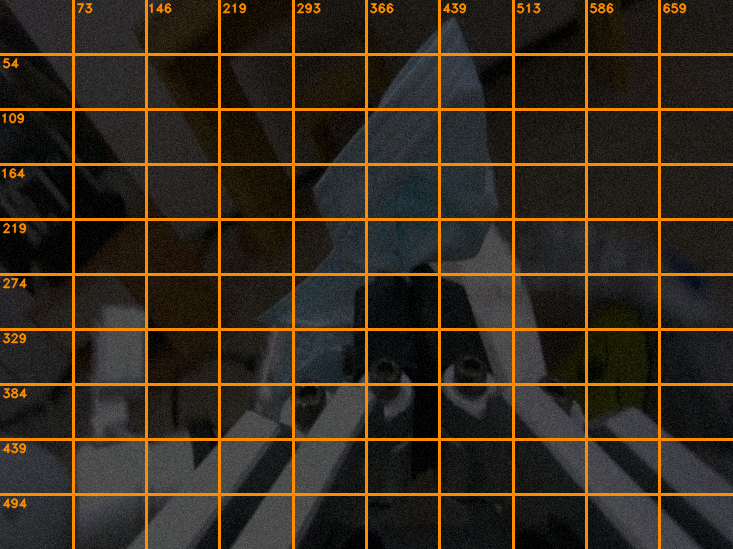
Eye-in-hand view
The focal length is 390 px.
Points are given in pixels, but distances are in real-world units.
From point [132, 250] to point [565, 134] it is 4.8 feet.
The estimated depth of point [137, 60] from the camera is 6.1 feet.
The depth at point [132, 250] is 4.4 feet.
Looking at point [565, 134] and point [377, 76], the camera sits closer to point [565, 134].
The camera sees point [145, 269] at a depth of 4.5 feet.
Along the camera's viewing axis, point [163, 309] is 4.5 feet out.
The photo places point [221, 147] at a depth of 4.9 feet.
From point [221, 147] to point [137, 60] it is 2.5 feet.
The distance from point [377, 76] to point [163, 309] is 3.5 feet.
